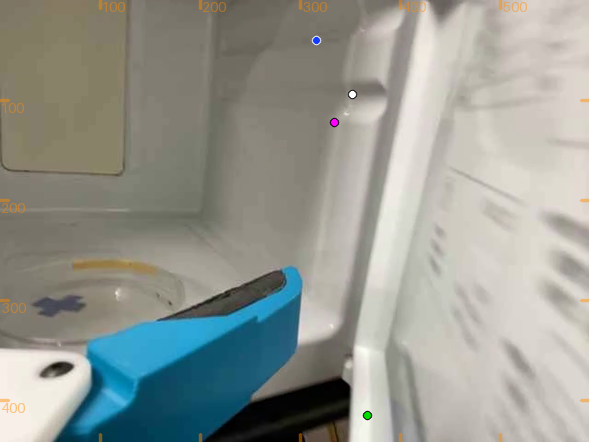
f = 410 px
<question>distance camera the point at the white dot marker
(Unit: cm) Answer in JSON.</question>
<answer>{"value_cm": 23.2}</answer>
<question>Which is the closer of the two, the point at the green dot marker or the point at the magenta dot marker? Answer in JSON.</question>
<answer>{"value": "point at the green dot marker"}</answer>
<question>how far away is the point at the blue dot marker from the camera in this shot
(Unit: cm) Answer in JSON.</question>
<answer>{"value_cm": 26.1}</answer>
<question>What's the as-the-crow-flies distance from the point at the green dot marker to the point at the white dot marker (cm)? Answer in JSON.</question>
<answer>{"value_cm": 16.2}</answer>
